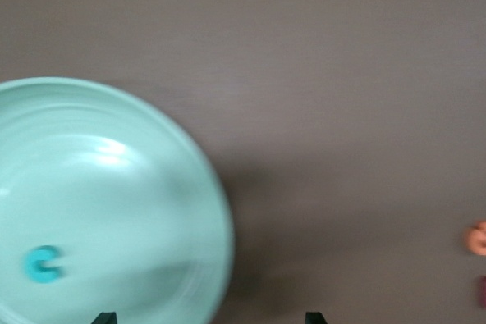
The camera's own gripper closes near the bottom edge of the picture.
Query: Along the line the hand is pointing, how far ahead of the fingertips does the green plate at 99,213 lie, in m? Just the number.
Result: 0.052
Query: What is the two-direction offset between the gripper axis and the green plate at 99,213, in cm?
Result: left 7.9, up 4.8
